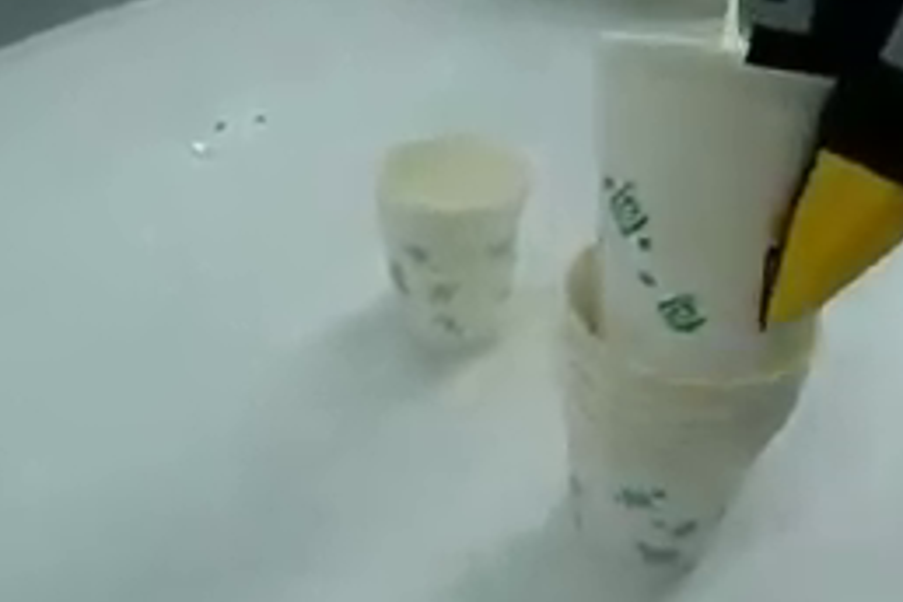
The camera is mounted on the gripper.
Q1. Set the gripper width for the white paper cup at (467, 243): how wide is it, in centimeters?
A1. It measures about 5.6 centimeters.

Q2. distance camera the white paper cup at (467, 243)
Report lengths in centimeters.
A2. Roughly 31.1 centimeters.

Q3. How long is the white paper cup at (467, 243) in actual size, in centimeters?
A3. It's about 9.8 centimeters long.

